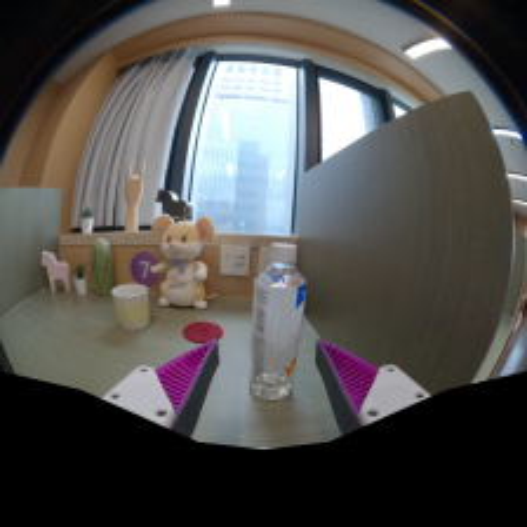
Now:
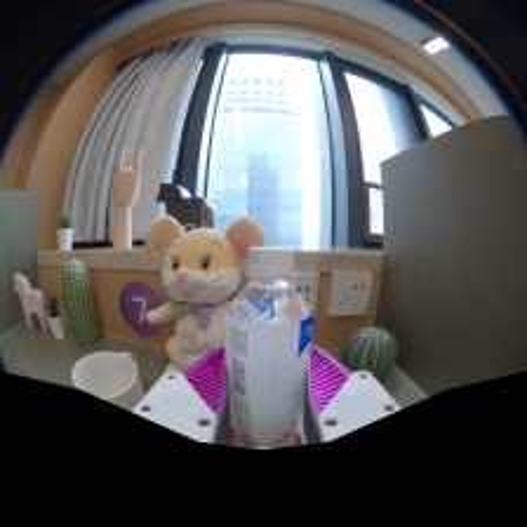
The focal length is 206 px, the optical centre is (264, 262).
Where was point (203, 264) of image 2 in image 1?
[183, 239]
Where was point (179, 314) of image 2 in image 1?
[169, 266]
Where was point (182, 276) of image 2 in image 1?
[172, 245]
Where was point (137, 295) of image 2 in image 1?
[143, 260]
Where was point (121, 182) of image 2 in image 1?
[130, 186]
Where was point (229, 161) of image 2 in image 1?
[210, 162]
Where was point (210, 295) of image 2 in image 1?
[186, 255]
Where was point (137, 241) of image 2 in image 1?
[142, 226]
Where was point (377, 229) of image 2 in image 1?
hidden
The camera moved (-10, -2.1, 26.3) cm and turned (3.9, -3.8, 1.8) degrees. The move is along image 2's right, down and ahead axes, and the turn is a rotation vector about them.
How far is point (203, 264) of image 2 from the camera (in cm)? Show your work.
Match in image 1: (183, 239)
Lens distortion: small
Without the rotation = (183, 239) rotated by (-3.9, 3.8, -1.8) degrees = (198, 256)
Disparity in y = 256 - 264 = -8 px, too small to triangulate
Depth ≈ 26.5 cm
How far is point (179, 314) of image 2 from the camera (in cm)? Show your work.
Match in image 1: (169, 266)
Lens distortion: too large to triangulate
Depth ≈ 28.2 cm
